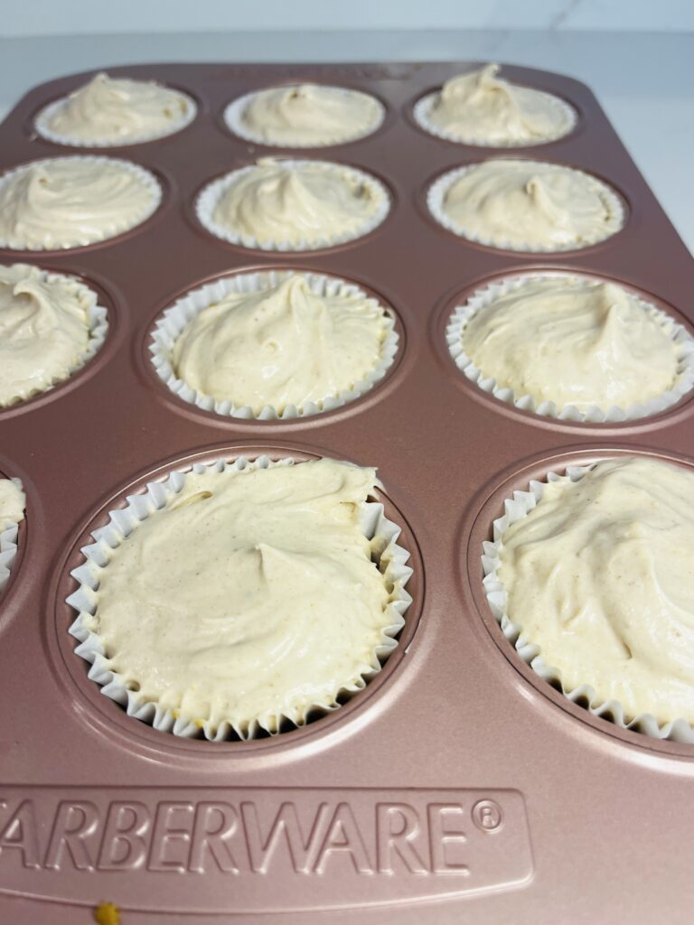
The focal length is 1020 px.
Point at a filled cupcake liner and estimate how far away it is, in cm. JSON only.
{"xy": [267, 720], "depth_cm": 20.0}
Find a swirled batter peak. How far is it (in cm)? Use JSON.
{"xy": [117, 112], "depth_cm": 38.7}
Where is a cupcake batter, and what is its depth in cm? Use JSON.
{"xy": [247, 594], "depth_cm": 21.3}
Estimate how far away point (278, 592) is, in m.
0.21
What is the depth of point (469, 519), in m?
0.23
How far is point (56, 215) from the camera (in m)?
0.32
